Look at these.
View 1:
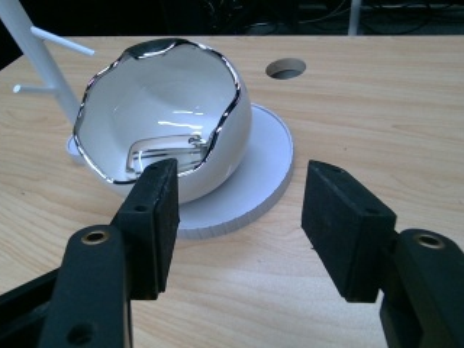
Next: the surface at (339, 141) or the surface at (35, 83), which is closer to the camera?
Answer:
Looks like the surface at (339, 141).
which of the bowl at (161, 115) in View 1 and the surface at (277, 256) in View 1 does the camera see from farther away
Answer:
Looks like the bowl at (161, 115) in View 1.
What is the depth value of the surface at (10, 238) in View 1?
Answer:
Somewhere near 29.0 cm.
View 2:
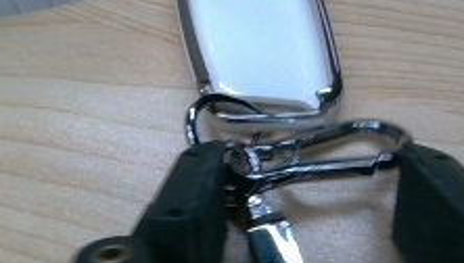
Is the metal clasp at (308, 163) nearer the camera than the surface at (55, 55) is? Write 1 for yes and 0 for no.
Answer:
1
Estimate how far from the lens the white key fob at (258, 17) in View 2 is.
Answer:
Looks like 13.1 cm.
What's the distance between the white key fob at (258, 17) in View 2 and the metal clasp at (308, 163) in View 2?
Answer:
I get 4.8 cm.
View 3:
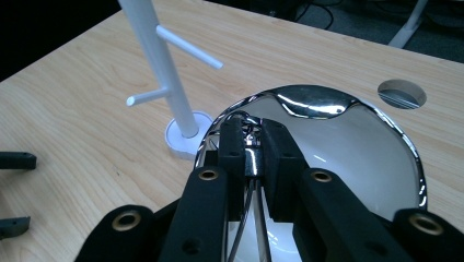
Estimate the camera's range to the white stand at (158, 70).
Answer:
The white stand at (158, 70) sits about 19.3 cm away.
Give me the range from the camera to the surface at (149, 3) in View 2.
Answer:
The depth is 15.2 cm.
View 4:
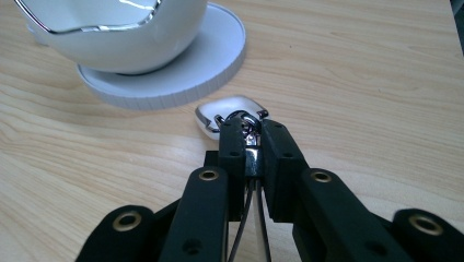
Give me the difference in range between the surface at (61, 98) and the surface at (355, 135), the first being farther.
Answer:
It's 3.9 cm deeper.
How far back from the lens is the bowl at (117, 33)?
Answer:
Depth: 14.9 cm.
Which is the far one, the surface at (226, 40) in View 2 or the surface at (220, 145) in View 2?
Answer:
The surface at (226, 40) in View 2 sits farther back.
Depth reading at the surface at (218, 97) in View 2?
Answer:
Estimated at 11.9 cm.
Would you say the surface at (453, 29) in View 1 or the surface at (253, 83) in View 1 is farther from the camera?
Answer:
Looks like the surface at (453, 29) in View 1.
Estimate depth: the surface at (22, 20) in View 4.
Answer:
Looks like 30.9 cm.
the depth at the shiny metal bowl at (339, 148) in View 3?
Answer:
Estimated at 17.9 cm.
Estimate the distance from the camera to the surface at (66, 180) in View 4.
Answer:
About 16.5 cm.
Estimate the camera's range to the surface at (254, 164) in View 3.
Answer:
I'd say 9.7 cm.
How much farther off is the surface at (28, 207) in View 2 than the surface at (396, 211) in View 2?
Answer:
The surface at (28, 207) in View 2 is farther by 2.1 cm.
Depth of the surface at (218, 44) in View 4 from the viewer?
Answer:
Looks like 22.9 cm.
